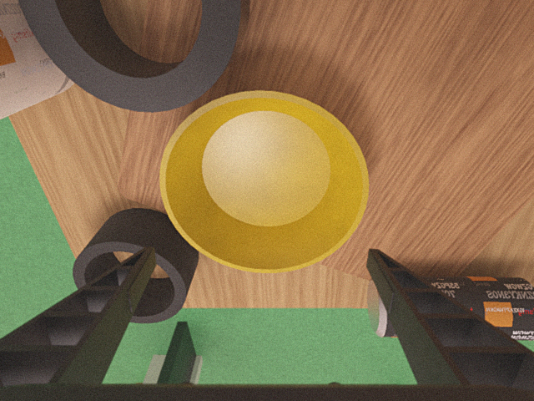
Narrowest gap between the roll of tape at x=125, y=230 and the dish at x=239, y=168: 0.02m
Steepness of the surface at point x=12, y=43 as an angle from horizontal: 90 degrees
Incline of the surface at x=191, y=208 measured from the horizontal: 62 degrees
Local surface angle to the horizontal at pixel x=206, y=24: 0 degrees
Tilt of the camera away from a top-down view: 32 degrees
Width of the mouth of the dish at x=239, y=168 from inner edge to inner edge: 0.14m
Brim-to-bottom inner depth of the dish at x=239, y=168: 0.03m
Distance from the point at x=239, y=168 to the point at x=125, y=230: 0.10m
